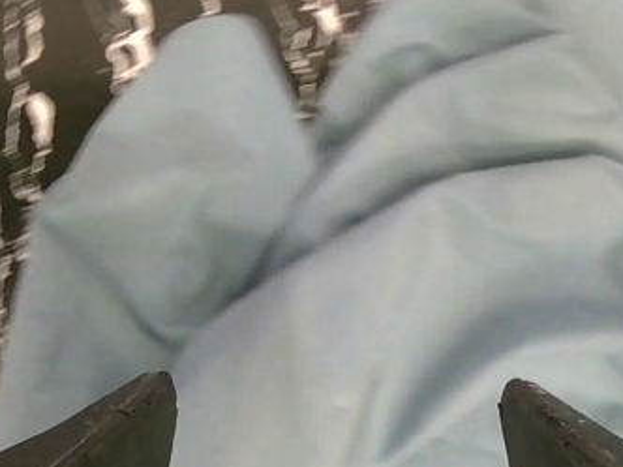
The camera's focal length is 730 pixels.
What depth does the camera see the surface at (104, 231) at? (in inches) Leave out the unit.
Answer:
13.5
The surface at (47, 452) and the surface at (40, 323): which is further from the camera?
Answer:
surface at (40, 323)
Are the camera and the surface at (259, 362) separated by more than 10 in? True or false?
Answer:
True.
Need depth of the surface at (149, 134) from the camera. (in inches) Leave out the unit.
Answer:
14.4
Guess how far the surface at (573, 289) is from the lens. (in inches) Leave out the unit.
Answer:
14.8
